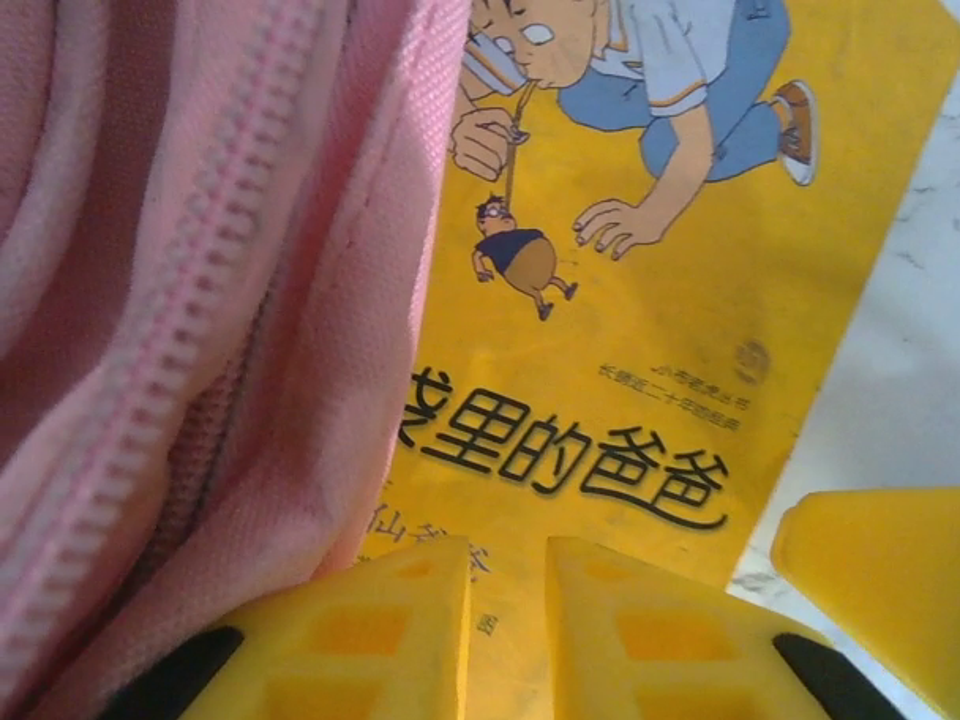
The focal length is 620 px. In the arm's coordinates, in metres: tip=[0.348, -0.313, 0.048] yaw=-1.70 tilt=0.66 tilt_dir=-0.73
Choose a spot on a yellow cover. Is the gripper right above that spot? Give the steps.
Yellow cover: at (616, 395)
Going straight down, the gripper lands at: (446, 525)
Gap right in the picture ≈ 0.038 m
Gap up in the picture ≈ 0.026 m
Picture right, in the arm's axes = (cos(yaw), sin(yaw)) = (cos(-1.70), sin(-1.70)) = (-0.129, -0.992)
Picture up, in the arm's axes = (-sin(yaw), cos(yaw)) = (0.992, -0.129)
Move = gap right × picture right + gap up × picture up = 0.038 × (-0.129, -0.992) + 0.026 × (0.992, -0.129) = (0.021, -0.041) m
New position = tip + move = (0.348, -0.313) + (0.021, -0.041) = (0.369, -0.354) m
Length of the move = √(0.021² + (-0.041)²) = 0.046 m
Lined up (within 0.02 m)? 0.046 ≥ 0.02, so no
